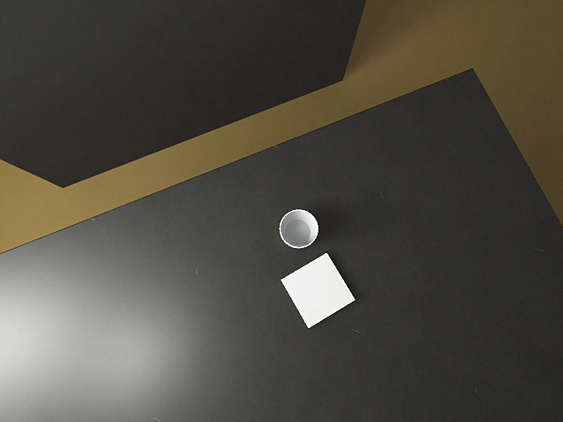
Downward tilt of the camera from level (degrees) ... 79°
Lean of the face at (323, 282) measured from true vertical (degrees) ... 90°
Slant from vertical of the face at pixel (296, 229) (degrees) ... 90°
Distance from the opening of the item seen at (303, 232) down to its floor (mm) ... 40 millimetres
